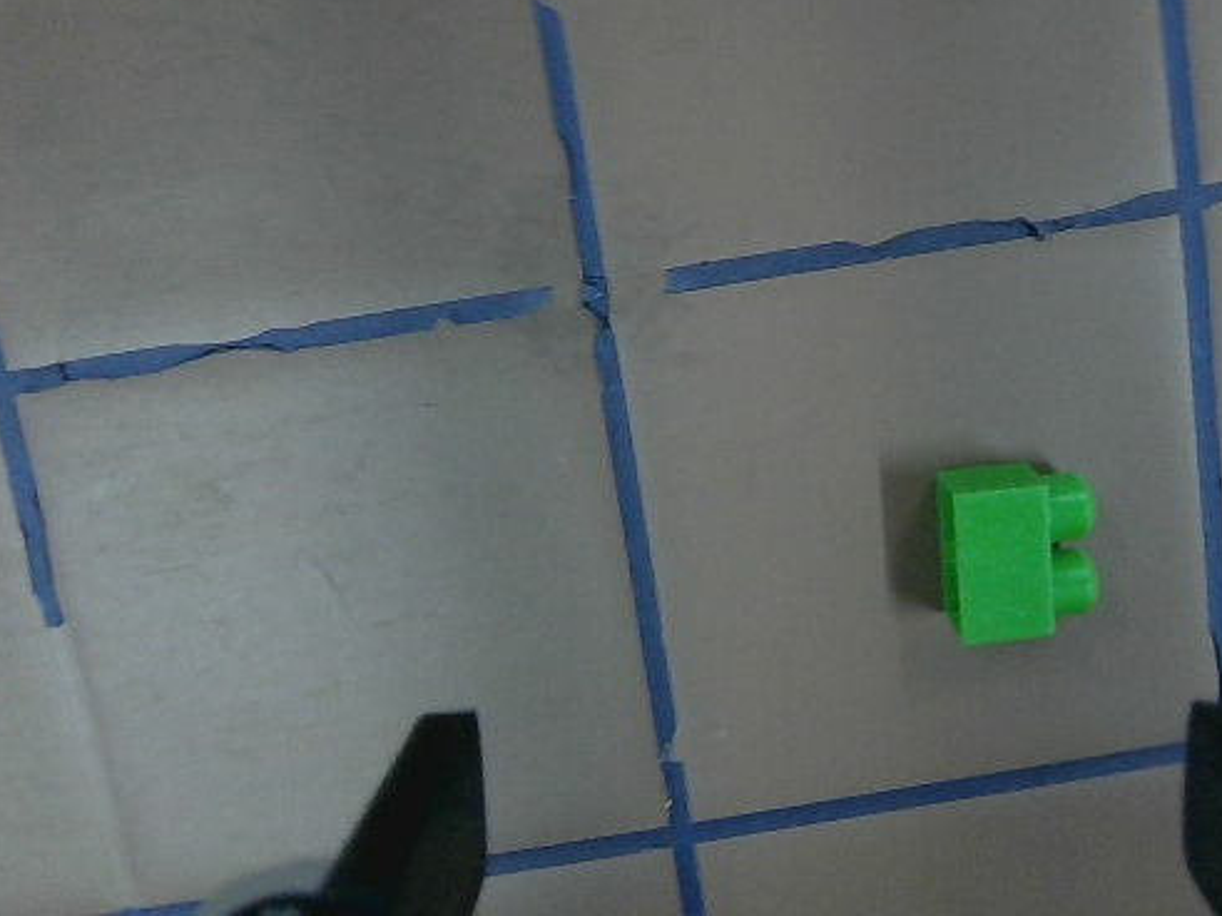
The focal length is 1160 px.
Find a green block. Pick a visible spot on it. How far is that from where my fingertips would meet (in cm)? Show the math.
Where the fingertips would meet: at (826, 735), depth: about 16.0 cm
Green block: at (1011, 516), depth: about 44.8 cm
Forward = object depth - fingertip depth = 44.8 - 16.0 = 28.8 cm
Right of the fingertips: about 9.3 cm
Down from the fingertips: about 1.9 cm
Total distance = sqrt(forward^2 + right^2 + down^2) = sqrt(28.8^2 + 9.3^2 + 1.9^2) = 30.3 cm
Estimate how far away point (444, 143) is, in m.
0.45
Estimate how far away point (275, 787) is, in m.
0.49
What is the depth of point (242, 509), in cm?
46.9
